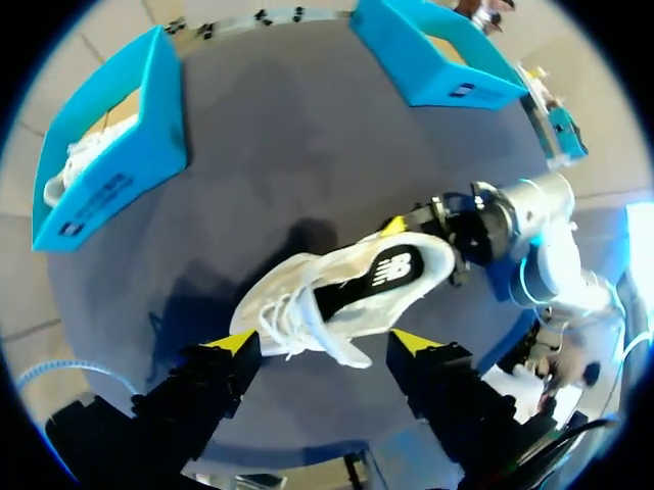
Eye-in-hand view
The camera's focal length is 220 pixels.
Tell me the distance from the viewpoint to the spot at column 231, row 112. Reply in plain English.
The depth of the spot at column 231, row 112 is 28.1 cm.

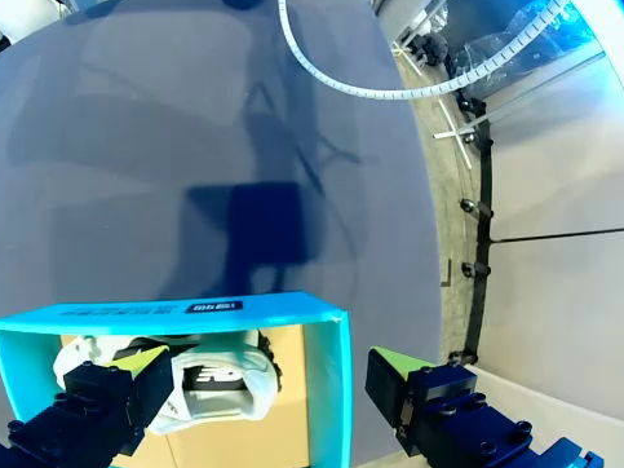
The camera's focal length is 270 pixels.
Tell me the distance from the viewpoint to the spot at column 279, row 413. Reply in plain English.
The depth of the spot at column 279, row 413 is 31.9 cm.

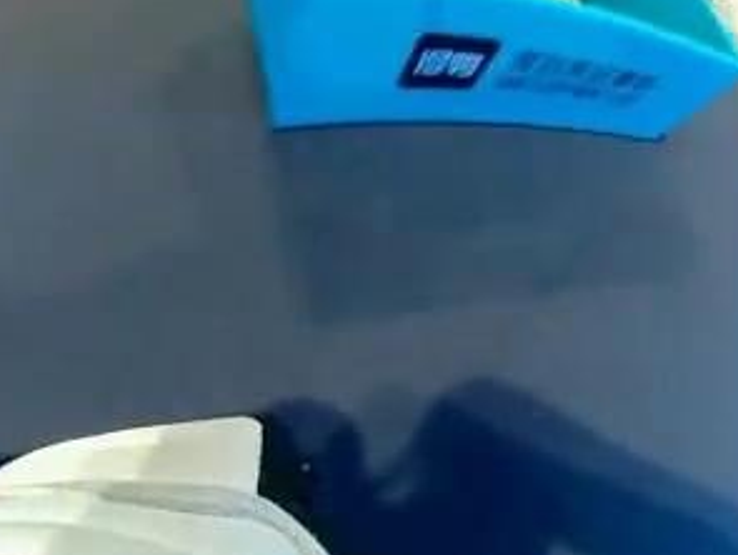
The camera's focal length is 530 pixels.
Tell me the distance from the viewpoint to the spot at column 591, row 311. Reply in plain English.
The depth of the spot at column 591, row 311 is 37.1 cm.

